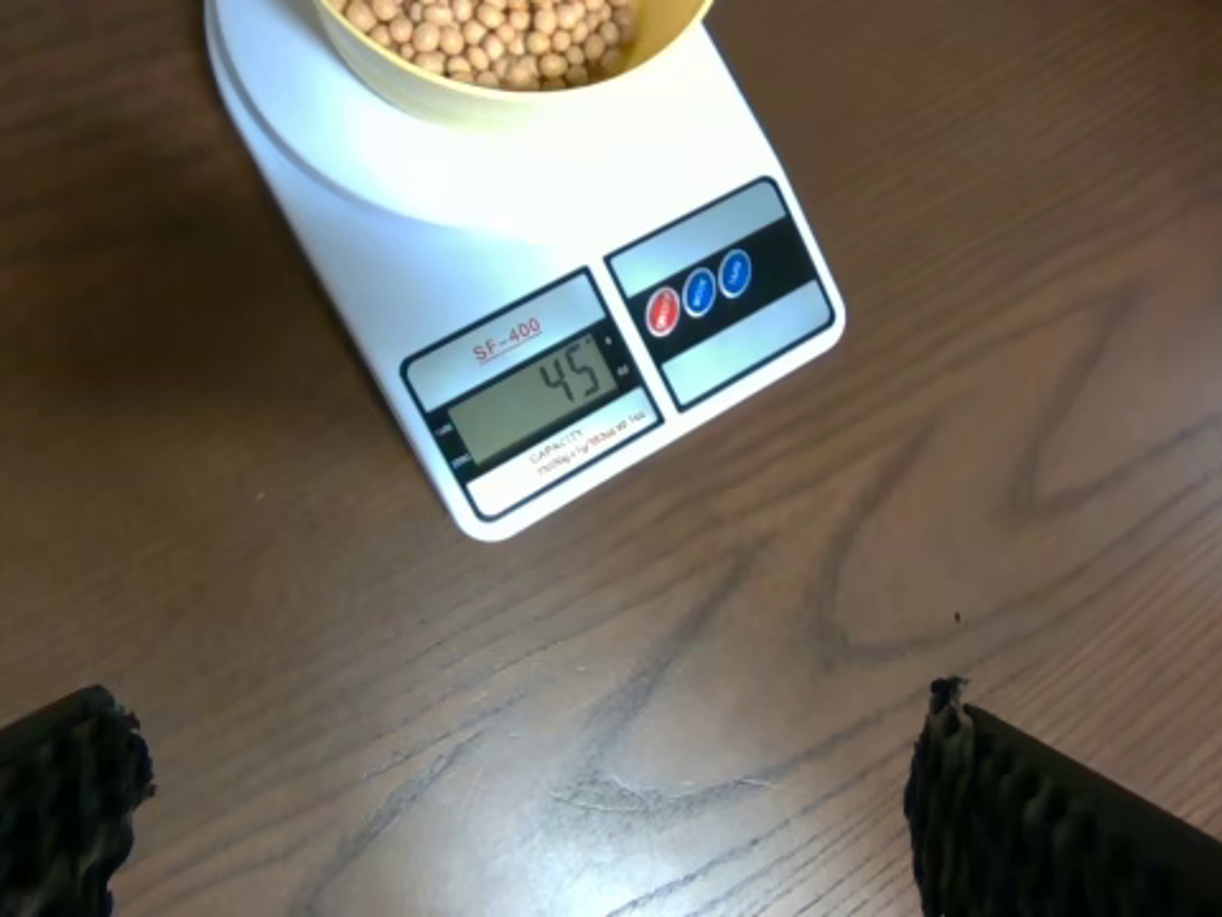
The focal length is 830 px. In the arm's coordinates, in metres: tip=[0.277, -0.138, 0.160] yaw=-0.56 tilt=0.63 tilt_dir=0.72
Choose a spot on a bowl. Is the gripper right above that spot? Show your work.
Bowl: pixel (456, 103)
Where the gripper would land: (424, 640)
Offset right in the picture ≈ -0.002 m
Offset up in the picture ≈ 0.132 m
Picture right, in the arm's axes = (cos(yaw), sin(yaw)) = (cos(-0.56), sin(-0.56)) = (0.847, -0.531)
Picture up, in the arm's axes = (-sin(yaw), cos(yaw)) = (0.531, 0.847)
Move = offset right × picture right + offset up × picture up = -0.002 × (0.847, -0.531) + 0.132 × (0.531, 0.847) = (0.068, 0.113) m
New position = tip + move = (0.277, -0.138) + (0.068, 0.113) = (0.345, -0.025) m
Distance to move = √(0.068² + 0.113²) = 0.132 m
Lined up (within 0.02 m)? 0.132 ≥ 0.02, so no
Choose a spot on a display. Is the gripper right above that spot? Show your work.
Display: pixel (563, 380)
Where the gripper would land: (424, 640)
Offset right in the picture ≈ 0.039 m
Offset up in the picture ≈ 0.080 m
Picture right, in the arm's axes = (cos(yaw), sin(yaw)) = (cos(-0.56), sin(-0.56)) = (0.847, -0.531)
Picture up, in the arm's axes = (-sin(yaw), cos(yaw)) = (0.531, 0.847)
Move = offset right × picture right + offset up × picture up = 0.039 × (0.847, -0.531) + 0.080 × (0.531, 0.847) = (0.076, 0.047) m
New position = tip + move = (0.277, -0.138) + (0.076, 0.047) = (0.353, -0.091) m
Distance to move = √(0.076² + 0.047²) = 0.089 m
Lined up (within 0.02 m)? 0.089 ≥ 0.02, so no
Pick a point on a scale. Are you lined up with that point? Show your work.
Scale: pixel (574, 276)
Where the gripper would land: (424, 640)
Offset right in the picture ≈ 0.041 m
Offset up in the picture ≈ 0.112 m
Picture right, in the arm's axes = (cos(yaw), sin(yaw)) = (cos(-0.56), sin(-0.56)) = (0.847, -0.531)
Picture up, in the arm's axes = (-sin(yaw), cos(yaw)) = (0.531, 0.847)
Move = offset right × picture right + offset up × picture up = 0.041 × (0.847, -0.531) + 0.112 × (0.531, 0.847) = (0.094, 0.073) m
New position = tip + move = (0.277, -0.138) + (0.094, 0.073) = (0.371, -0.065) m
Distance to move = √(0.094² + 0.073²) = 0.119 m
Lined up (within 0.02 m)? 0.119 ≥ 0.02, so no
